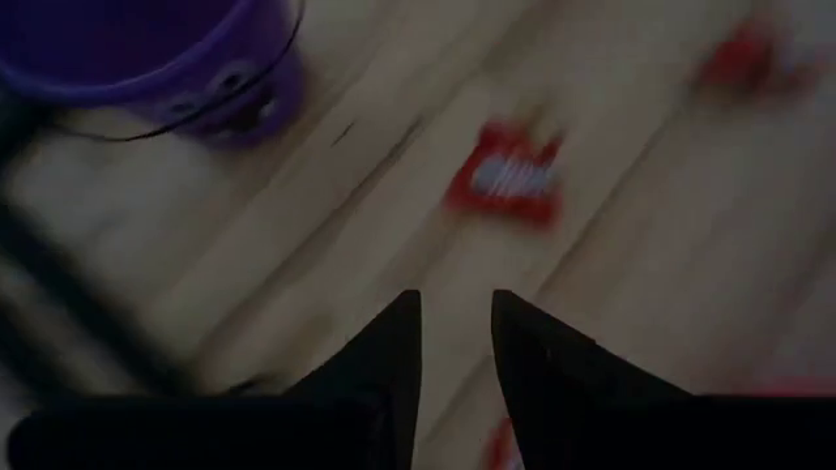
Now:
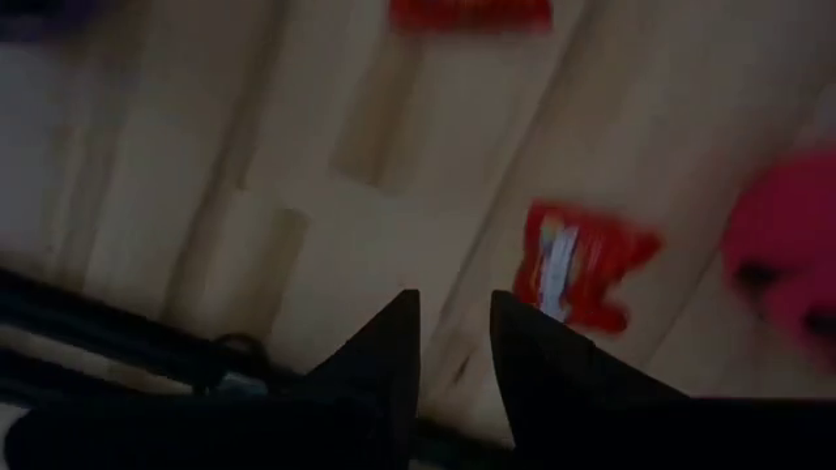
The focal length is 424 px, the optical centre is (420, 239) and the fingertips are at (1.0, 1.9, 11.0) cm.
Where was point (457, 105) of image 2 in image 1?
[476, 273]
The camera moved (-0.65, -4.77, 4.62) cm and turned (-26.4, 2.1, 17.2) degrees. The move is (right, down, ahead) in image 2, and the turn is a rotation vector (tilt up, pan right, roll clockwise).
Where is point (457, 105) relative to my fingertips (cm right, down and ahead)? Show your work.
Same point in image 1: (476, 273)
Lens distortion: small
With the camera's turn undone = (476, 273) rotated by (26.4, -2.1, -17.2) degrees = (441, 55)
Disparity in y = 55 - 105 = -50 px
Pixels from centre = 55 - 239 = -184 px
Depth = (focal length × move down - pixels from centre × move ahead) / disparity = (424 × (-4.77) - (-184) × 4.62) / (-50) = (-2022.48 - (-850.08)) / (-50) = -1172.4 / (-50) = 23.4 cm
Right of the camera = (x - centre x) × depth / focal length = (457 - 420) × 23.4 / 424 = 2.0 cm
Down from the camera = (y - centre y) × depth / focal length = (105 - 239) × 23.4 / 424 = -7.4 cm
Offset = (right, down, depth) - fingertips = (2.0, -7.4, 23.4) - (1.0, 1.9, 11.0) = (1.0, -9.3, 12.4) cm
If I closed now, would that point be between the fingertips? no
